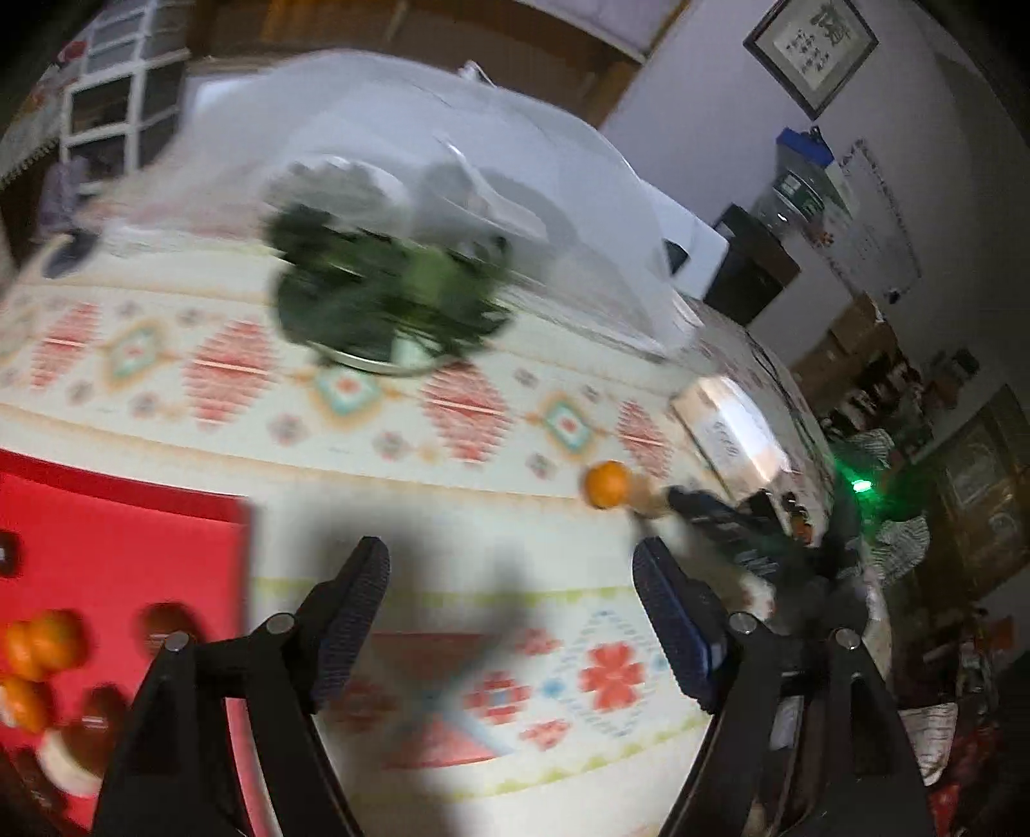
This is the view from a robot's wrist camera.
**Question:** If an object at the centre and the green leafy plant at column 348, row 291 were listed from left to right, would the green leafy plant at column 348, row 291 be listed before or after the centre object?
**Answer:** before

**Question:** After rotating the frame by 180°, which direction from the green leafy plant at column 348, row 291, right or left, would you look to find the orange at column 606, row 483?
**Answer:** left

